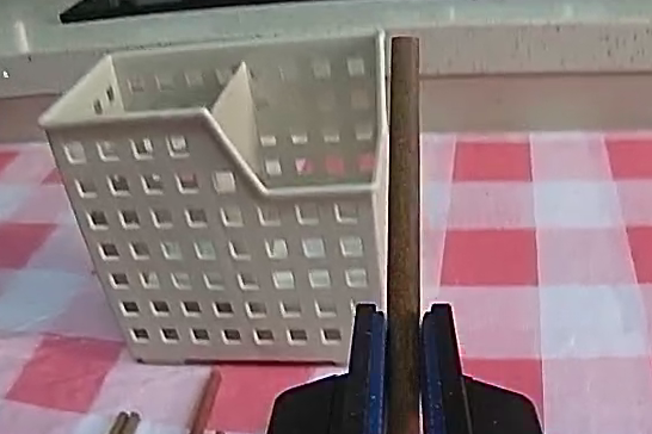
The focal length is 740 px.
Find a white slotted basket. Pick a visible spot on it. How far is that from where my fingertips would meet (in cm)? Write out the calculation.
Where the fingertips would meet: at (400, 354), depth ≈ 12.9 cm
White slotted basket: at (226, 177), depth ≈ 30.9 cm
Ahead = object depth − fingertip depth = 30.9 − 12.9 = 18.0 cm
Right of the fingertips ≈ -7.2 cm
Down from the fingertips ≈ -2.5 cm
Total distance = √(ahead² + right² + down²) = √(18.0² + (-7.2)² + (-2.5)²) = 19.5 cm
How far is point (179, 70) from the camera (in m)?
0.371
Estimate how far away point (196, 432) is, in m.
0.323
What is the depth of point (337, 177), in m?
0.392
